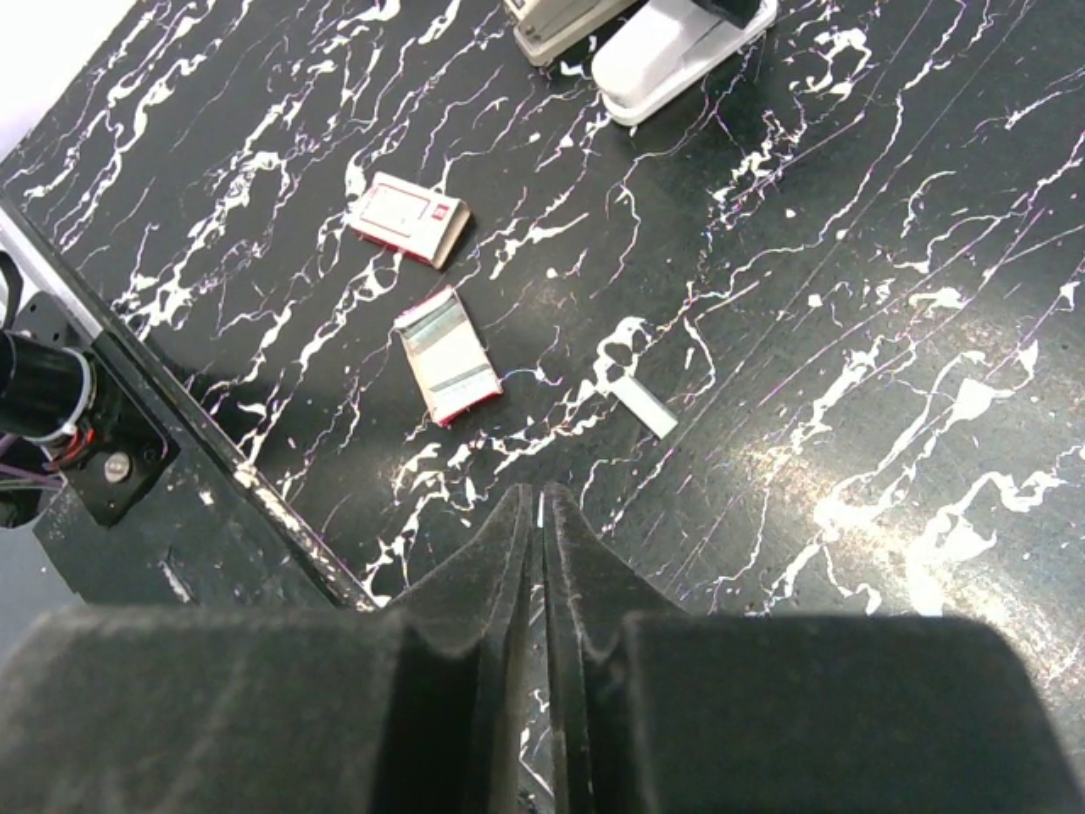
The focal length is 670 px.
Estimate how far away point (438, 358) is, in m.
0.370
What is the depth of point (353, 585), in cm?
36.0
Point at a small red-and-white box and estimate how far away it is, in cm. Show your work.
Location: (412, 219)
Edges: (398, 248), (423, 188)
Span in pixels = √((423 - 398)² + (248 - 188)²) = 65 px
Physical span ≈ 3.9 cm
Distance = focal length · physical span / span in pixels = 670 · 3.9 / 65 = 40.2 cm
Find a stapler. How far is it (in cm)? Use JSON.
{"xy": [672, 41], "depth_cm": 33.3}
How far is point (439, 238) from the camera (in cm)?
38.0
